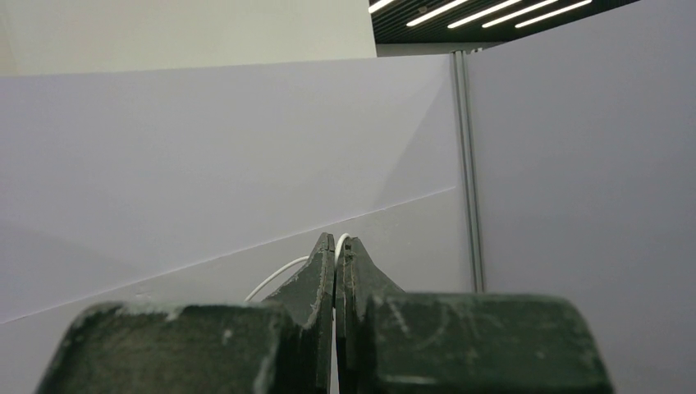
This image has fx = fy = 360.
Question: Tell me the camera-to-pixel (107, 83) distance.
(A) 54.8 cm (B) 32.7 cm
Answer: A

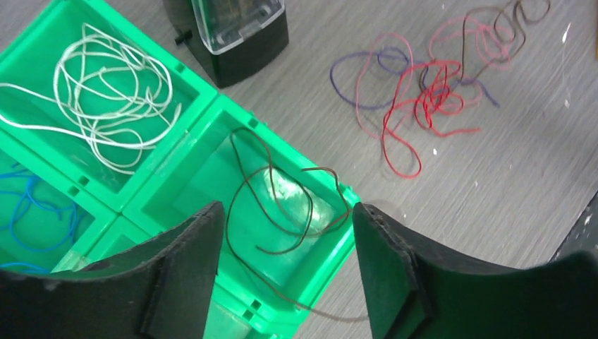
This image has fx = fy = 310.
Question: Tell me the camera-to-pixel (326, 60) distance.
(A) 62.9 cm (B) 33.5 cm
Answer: B

